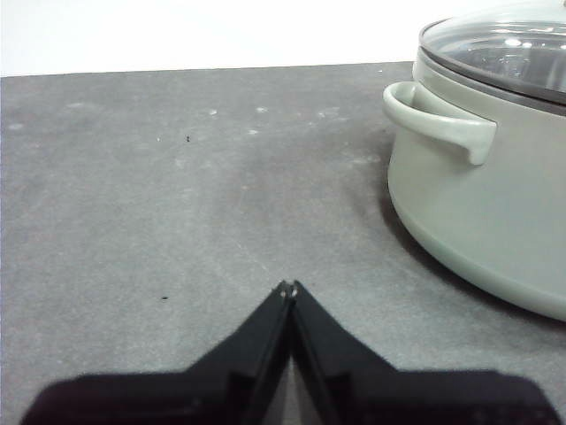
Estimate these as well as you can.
Operator: The point at (x=195, y=319) — depth?
Robot: It's roughly 25.4 cm from the lens.
Operator: How far is the point at (x=320, y=365) located from the point at (x=521, y=43)?
Robot: It's about 35.7 cm.
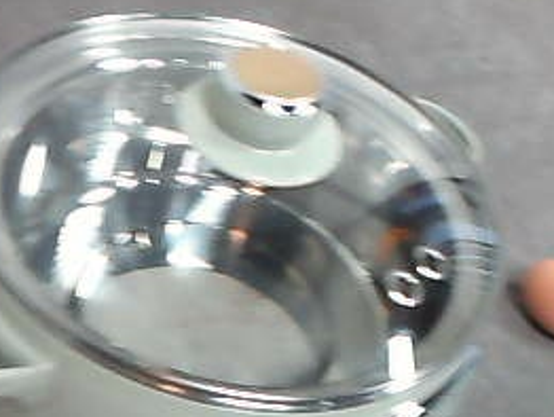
Operator: The point at (x=248, y=265) — depth?
Robot: It's roughly 54.0 cm from the lens.
Operator: How far is the point at (x=483, y=87) located from the point at (x=163, y=259)?
Robot: It's about 37.1 cm.
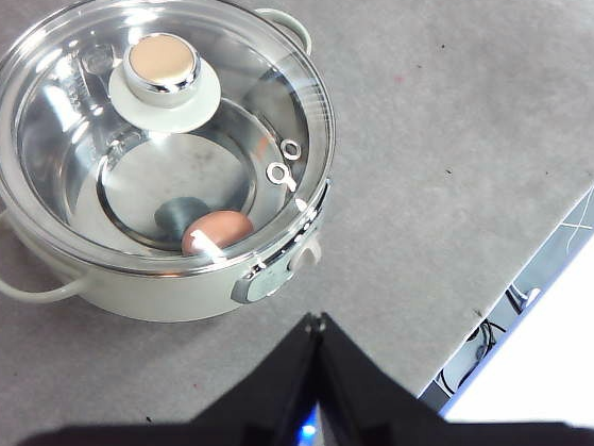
Operator: The point at (x=48, y=379) — depth?
Robot: It's roughly 39.7 cm from the lens.
Operator: How far is the point at (x=163, y=225) located from the point at (x=96, y=255)?
Robot: It's about 13.9 cm.
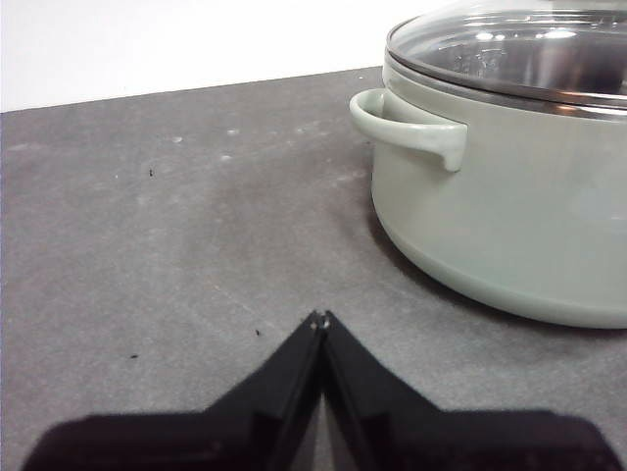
Operator: The point at (x=500, y=379) — depth?
Robot: It's roughly 23.9 cm from the lens.
Operator: How far is the point at (x=151, y=130) located from the point at (x=478, y=215)?
Robot: It's about 45.2 cm.
